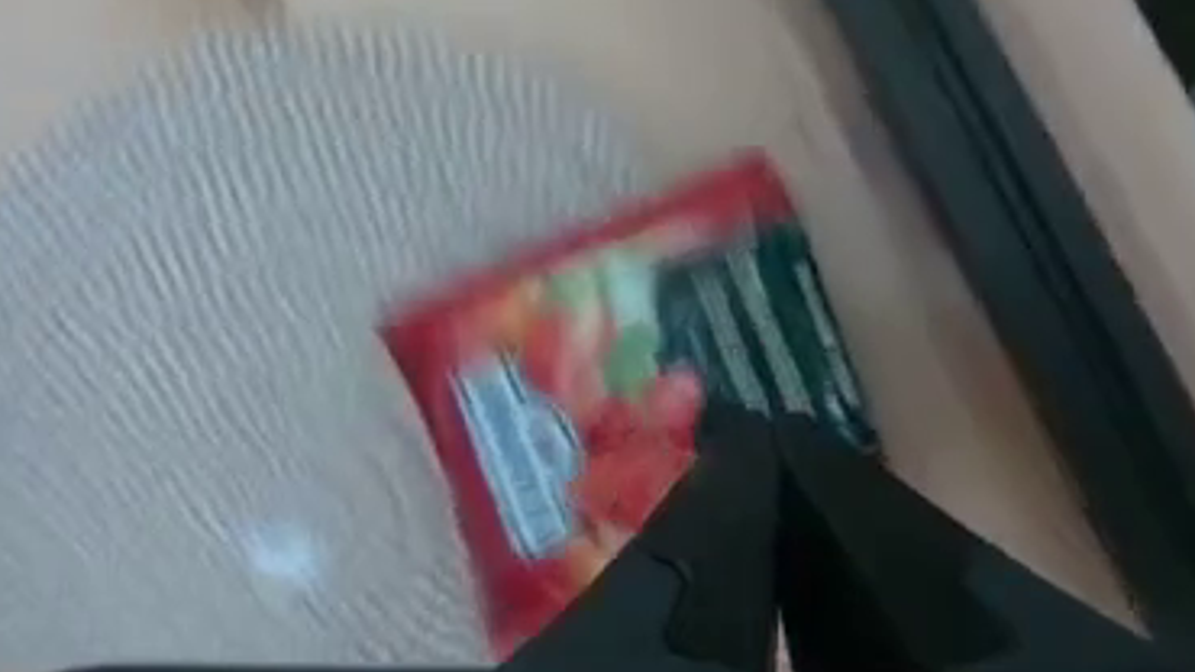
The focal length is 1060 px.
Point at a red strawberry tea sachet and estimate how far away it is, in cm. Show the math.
Pixel: (573, 353)
Endpoints: (450, 481), (832, 316)
Apparent size = sqrt((832 - 450)**2 + (481 - 316)**2) = 416 px
True size ~ 7.1 cm
Distance = focal length * true size / apparent size = 1060 * 7.1 / 416 = 18.1 cm
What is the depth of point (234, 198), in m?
0.200
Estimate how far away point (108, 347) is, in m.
0.204
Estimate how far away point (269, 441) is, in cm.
19.5
